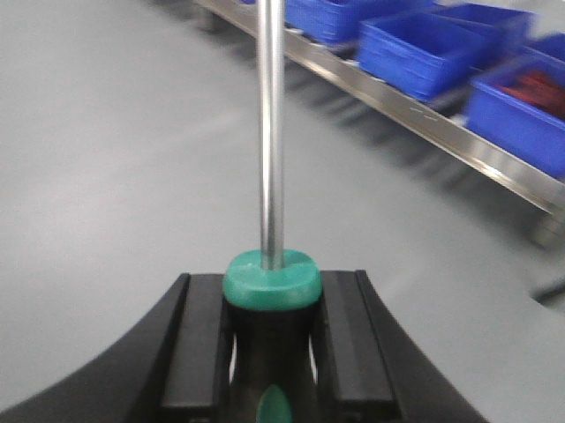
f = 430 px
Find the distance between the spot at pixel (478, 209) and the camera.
165.3cm
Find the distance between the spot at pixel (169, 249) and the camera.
144.7cm
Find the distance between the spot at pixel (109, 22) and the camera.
250.8cm
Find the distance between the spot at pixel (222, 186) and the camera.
166.2cm
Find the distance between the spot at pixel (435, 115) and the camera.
144.6cm
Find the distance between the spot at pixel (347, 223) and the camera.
157.2cm
